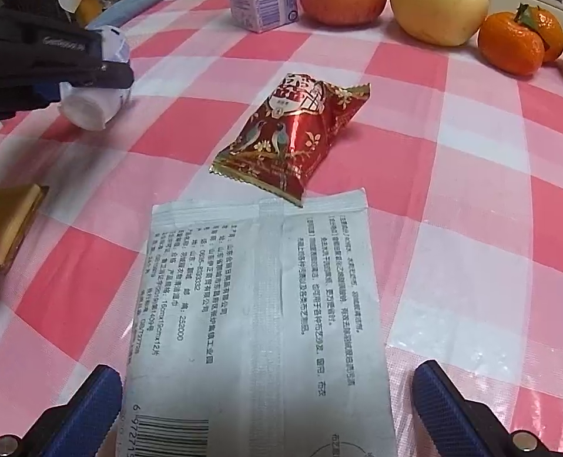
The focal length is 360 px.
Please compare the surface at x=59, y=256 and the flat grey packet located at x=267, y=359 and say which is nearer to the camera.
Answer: the flat grey packet located at x=267, y=359
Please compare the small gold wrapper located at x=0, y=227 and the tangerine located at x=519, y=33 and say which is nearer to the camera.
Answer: the small gold wrapper
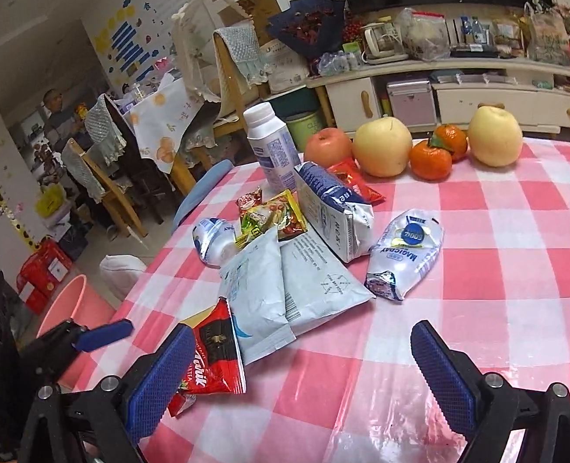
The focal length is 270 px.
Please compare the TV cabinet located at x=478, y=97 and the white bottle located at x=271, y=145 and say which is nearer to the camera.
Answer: the white bottle
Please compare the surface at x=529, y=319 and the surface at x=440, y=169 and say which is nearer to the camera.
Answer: the surface at x=529, y=319
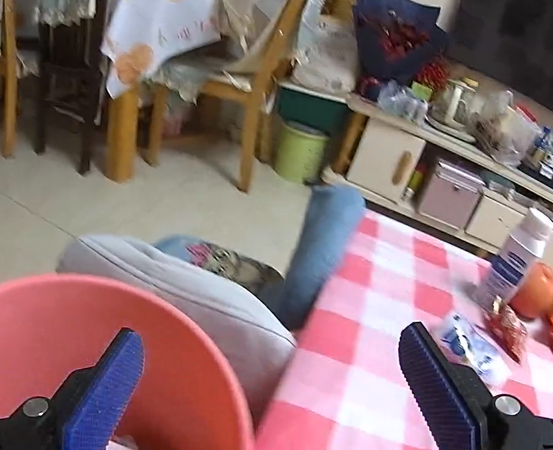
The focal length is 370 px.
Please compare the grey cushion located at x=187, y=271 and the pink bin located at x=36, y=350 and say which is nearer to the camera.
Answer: the pink bin
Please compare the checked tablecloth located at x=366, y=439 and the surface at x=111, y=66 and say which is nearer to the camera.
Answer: the checked tablecloth located at x=366, y=439
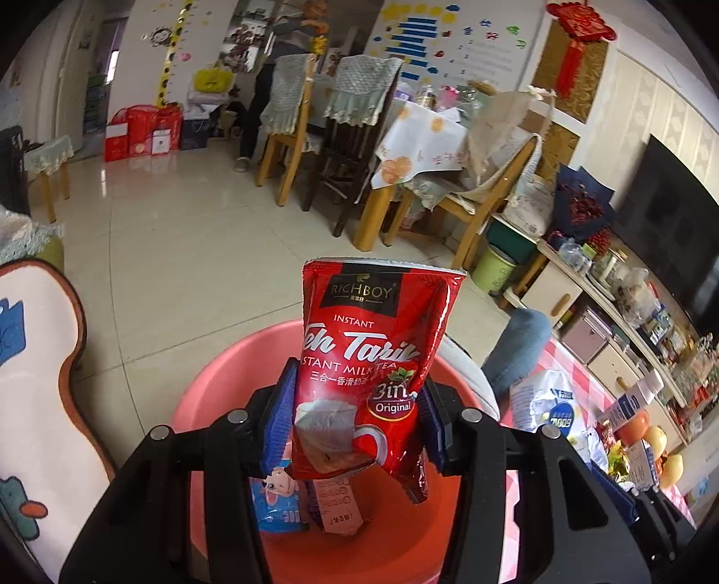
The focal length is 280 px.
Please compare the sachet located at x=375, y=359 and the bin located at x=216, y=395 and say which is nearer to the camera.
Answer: the sachet
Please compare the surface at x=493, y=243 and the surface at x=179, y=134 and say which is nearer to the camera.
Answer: the surface at x=493, y=243
